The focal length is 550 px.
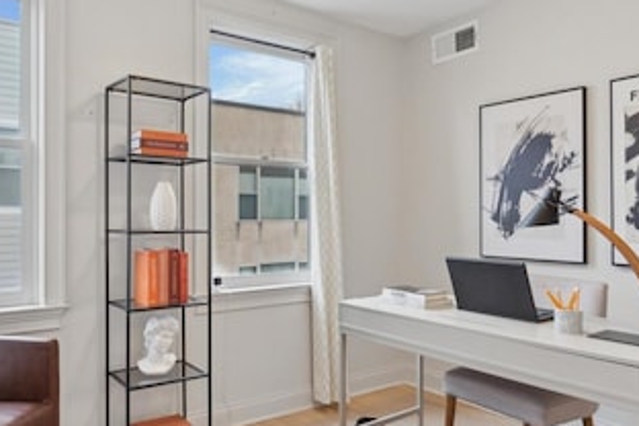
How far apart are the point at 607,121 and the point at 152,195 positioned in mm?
2428

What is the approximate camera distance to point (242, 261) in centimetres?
340

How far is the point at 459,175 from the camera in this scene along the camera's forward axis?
12.2 ft

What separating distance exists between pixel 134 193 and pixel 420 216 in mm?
2067

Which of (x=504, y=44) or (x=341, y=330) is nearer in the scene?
(x=341, y=330)

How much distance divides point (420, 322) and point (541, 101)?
168 centimetres

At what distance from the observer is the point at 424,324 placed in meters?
2.33

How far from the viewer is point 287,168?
142 inches

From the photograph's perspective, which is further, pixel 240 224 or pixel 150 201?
pixel 240 224

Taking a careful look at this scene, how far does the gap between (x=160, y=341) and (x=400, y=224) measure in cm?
208

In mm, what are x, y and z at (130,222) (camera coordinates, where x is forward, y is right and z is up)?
(2645, -941, -44)

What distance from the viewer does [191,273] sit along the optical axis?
3.02 meters

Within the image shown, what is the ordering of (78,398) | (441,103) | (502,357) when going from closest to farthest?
1. (502,357)
2. (78,398)
3. (441,103)

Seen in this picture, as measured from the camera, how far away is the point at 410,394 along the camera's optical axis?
12.6 feet

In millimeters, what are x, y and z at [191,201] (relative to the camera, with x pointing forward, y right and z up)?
(3053, -733, 65)

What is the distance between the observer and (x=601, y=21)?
301 cm

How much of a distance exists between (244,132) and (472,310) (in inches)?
70.1

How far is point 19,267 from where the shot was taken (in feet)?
8.47

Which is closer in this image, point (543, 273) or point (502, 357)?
point (502, 357)

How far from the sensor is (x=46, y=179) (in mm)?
2565

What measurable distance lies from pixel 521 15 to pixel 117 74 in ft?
7.85

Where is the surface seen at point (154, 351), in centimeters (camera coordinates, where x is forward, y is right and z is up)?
(268, -83, -69)

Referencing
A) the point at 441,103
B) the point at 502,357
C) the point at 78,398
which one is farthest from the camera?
the point at 441,103
